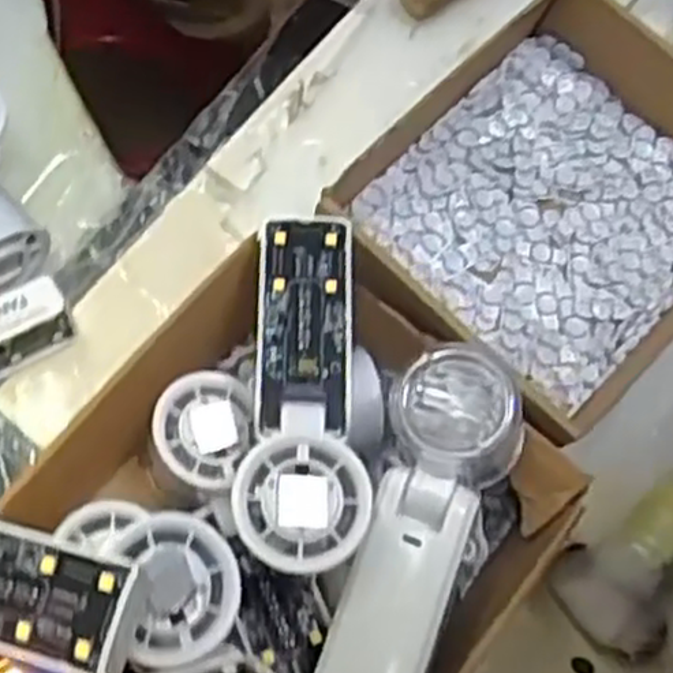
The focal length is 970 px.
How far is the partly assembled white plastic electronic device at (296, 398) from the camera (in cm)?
43.8
